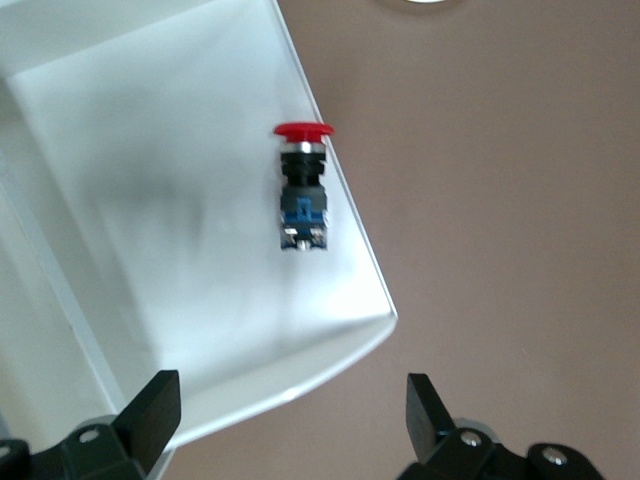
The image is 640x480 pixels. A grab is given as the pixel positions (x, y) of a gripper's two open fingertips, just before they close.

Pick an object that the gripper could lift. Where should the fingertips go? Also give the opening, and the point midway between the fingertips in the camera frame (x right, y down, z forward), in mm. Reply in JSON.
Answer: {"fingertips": [[268, 188], [341, 188]], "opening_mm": 50, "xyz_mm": [-12, -37, 267]}

